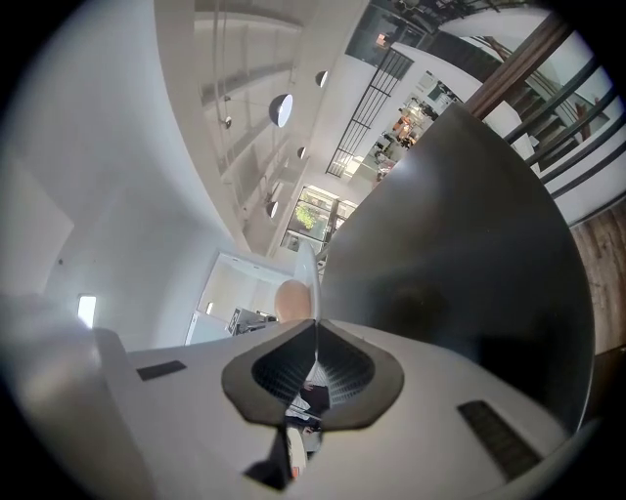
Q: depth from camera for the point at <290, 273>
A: ~81.8 in
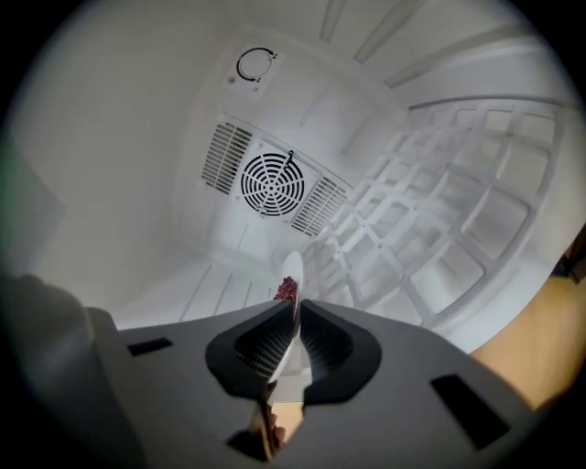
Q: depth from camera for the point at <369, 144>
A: ~5.3 in
